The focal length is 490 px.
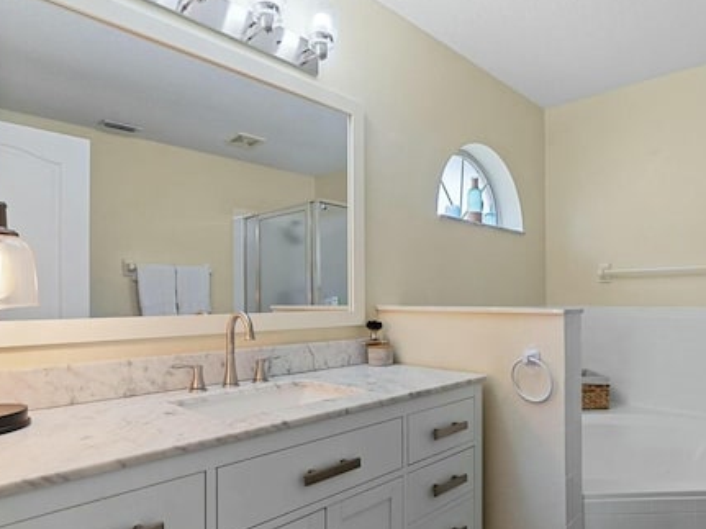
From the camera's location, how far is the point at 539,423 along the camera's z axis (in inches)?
60.8

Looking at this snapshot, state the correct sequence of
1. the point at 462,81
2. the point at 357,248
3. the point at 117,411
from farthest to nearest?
1. the point at 462,81
2. the point at 357,248
3. the point at 117,411

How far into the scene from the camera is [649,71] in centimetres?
267

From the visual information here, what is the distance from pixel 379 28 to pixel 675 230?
194 cm

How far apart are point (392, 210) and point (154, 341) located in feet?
3.76

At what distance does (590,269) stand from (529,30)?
4.82 ft

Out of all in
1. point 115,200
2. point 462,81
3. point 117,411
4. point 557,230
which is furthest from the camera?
point 557,230

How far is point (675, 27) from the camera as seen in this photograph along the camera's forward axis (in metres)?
2.24

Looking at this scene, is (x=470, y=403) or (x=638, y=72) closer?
(x=470, y=403)

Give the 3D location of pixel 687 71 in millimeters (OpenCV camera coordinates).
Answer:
(1877, -1085, 2626)

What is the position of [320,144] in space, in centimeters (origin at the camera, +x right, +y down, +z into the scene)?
(-12, -46, 198)

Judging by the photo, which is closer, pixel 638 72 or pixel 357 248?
pixel 357 248

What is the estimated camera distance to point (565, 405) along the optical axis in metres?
1.48

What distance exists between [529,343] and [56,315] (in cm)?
136

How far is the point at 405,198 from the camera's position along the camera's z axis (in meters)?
2.31

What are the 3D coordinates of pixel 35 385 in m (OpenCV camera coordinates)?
(-0.77, 0.30, 1.29)

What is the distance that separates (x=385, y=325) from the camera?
2072 mm

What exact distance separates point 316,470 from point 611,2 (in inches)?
88.3

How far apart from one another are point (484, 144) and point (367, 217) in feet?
3.49

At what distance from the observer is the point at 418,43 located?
242 centimetres

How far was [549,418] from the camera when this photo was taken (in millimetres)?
1519

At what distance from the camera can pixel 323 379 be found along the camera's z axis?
170cm
